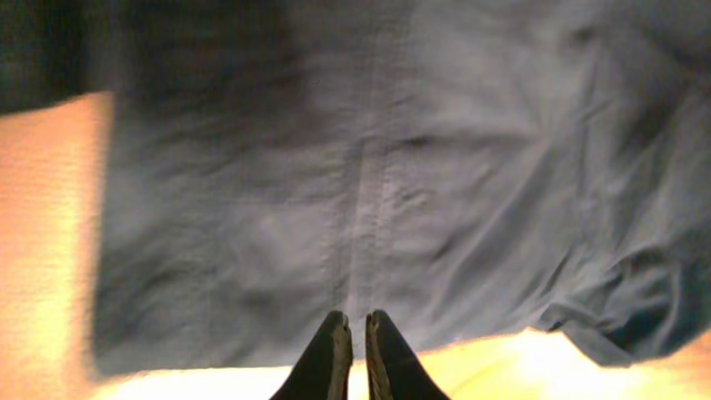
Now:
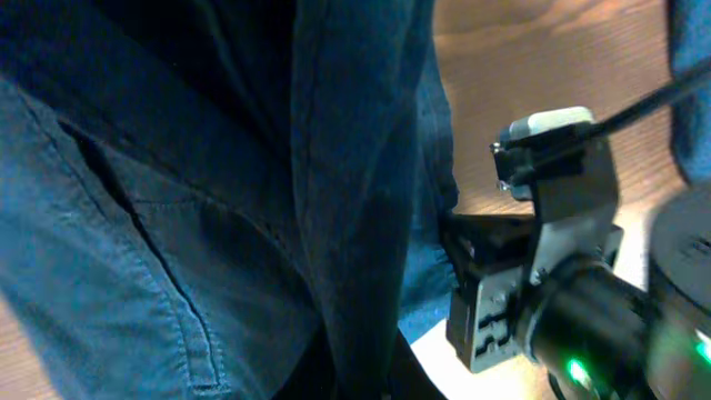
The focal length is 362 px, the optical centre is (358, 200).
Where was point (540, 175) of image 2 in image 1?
out of view
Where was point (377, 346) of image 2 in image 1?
on the gripper
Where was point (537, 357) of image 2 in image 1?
out of view
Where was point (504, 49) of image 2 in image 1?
out of view
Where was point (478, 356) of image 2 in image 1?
out of view
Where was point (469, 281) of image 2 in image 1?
moved
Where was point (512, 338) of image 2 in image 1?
out of view
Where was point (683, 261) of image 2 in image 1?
out of view
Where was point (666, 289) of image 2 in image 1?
out of view
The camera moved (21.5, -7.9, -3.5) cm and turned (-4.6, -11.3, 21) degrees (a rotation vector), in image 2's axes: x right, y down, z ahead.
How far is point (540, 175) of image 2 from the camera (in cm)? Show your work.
Match in image 1: out of view, so can't triangulate
Estimated depth ≈ 16.2 cm
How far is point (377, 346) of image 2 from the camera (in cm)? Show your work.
Match in image 1: it moves with the camera, so can't triangulate
Estimated depth ≈ 7.1 cm
